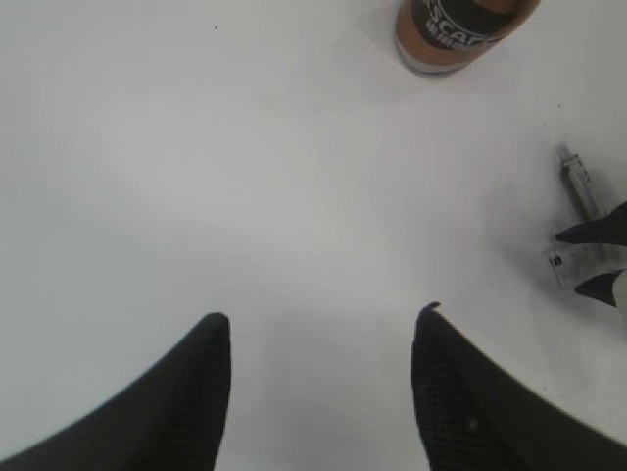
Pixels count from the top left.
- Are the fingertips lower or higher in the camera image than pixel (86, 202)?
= lower
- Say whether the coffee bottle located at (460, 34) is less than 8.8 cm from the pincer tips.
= no
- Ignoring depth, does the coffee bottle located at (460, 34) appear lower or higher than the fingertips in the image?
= higher
